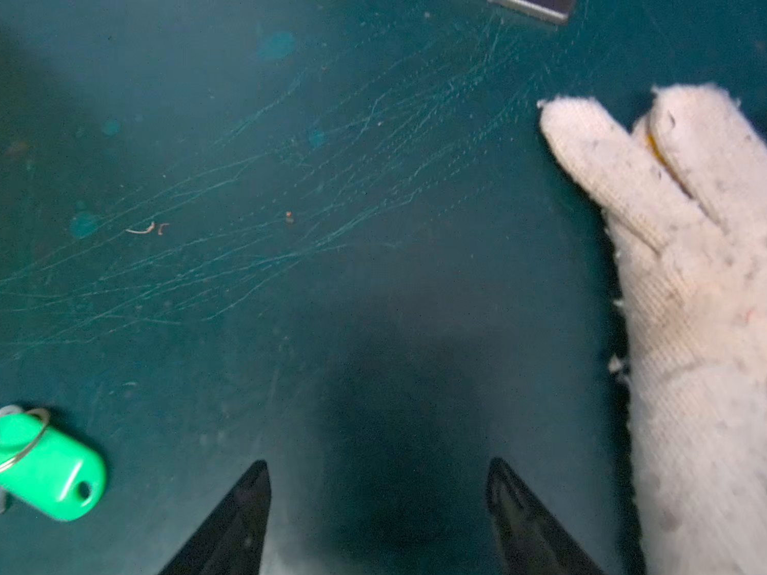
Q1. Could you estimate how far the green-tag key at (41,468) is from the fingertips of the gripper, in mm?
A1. 123

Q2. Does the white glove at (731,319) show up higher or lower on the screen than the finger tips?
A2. higher

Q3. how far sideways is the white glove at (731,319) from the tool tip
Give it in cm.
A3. 12.2 to the right

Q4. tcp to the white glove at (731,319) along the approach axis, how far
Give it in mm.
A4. 40

